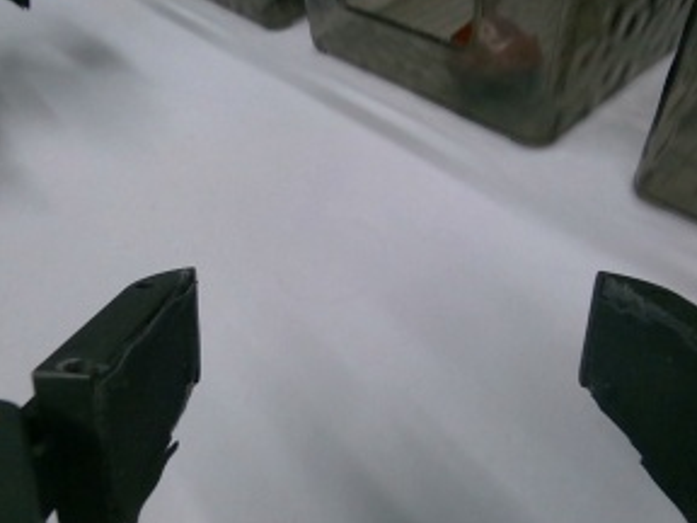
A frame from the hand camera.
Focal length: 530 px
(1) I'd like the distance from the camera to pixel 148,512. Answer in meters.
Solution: 0.136
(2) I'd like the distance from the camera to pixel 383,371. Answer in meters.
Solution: 0.153
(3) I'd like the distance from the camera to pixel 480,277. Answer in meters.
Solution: 0.171
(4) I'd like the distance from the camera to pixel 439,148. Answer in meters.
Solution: 0.216
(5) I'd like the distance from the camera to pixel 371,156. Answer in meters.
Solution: 0.219
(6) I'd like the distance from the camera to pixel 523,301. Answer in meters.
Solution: 0.162
